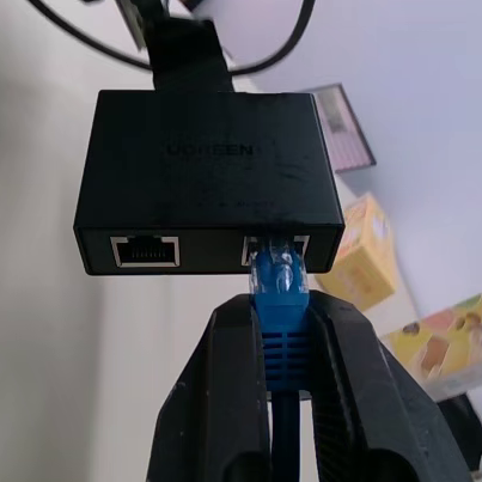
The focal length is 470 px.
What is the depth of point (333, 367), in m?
0.070
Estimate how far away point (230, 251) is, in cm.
11.8
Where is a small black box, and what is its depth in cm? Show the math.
Position in the image: (193, 175)
Edge pixels: (83, 182), (333, 182)
Apparent size = 333 - 83 = 250 px
True size ~ 6.3 cm
Depth = focal length * true size / apparent size = 470 * 6.3 / 250 = 11.8 cm
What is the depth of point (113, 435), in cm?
19.9
